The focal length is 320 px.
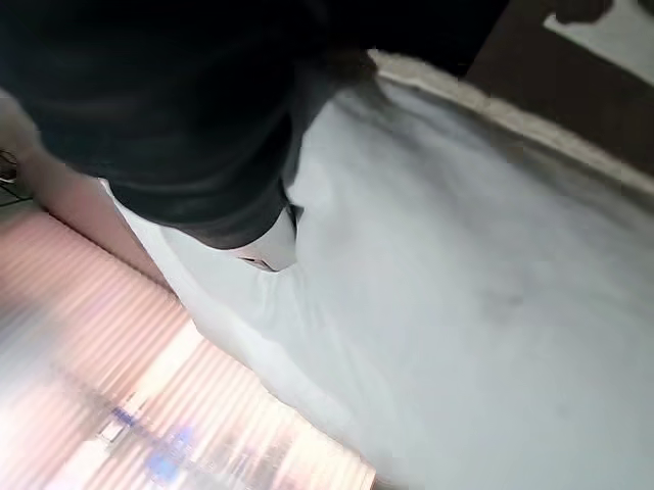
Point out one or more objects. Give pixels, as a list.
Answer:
- duvet (459, 287)

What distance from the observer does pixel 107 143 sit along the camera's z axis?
96 millimetres

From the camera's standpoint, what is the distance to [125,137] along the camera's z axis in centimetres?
9.4

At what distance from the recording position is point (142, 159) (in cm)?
9.9

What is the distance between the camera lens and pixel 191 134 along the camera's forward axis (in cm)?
9.4

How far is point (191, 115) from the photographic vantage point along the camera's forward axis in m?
0.091

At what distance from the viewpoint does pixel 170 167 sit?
3.92 inches

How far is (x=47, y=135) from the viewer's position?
0.095 m

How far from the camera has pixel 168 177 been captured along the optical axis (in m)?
0.101
